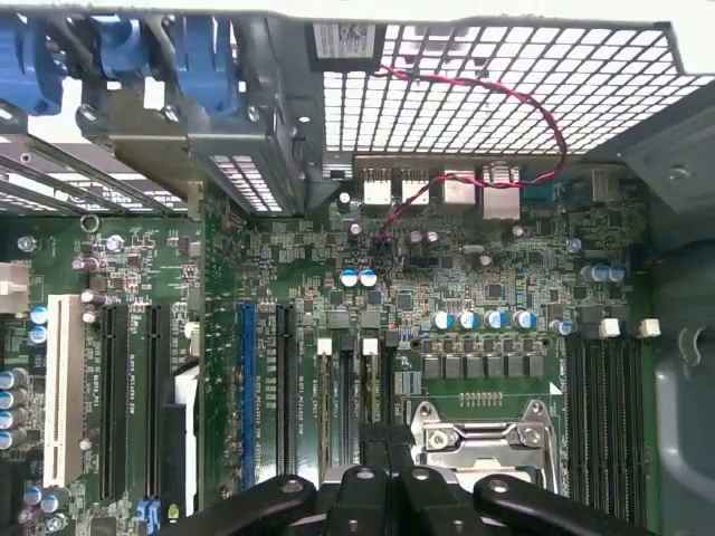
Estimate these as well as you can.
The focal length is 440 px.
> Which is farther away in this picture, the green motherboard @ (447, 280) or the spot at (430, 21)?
The green motherboard @ (447, 280) is the farther one.
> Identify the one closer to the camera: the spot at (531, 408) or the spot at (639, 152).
The spot at (639, 152) is closer.
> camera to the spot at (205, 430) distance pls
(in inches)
I'd estimate 5.7 inches.
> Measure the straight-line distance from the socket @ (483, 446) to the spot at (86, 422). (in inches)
7.5 inches or so.
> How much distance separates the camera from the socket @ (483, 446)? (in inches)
Depth: 8.4 inches.
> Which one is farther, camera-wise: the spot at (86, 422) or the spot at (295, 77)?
Probably the spot at (86, 422).
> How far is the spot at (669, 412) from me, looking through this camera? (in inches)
About 8.7 inches.
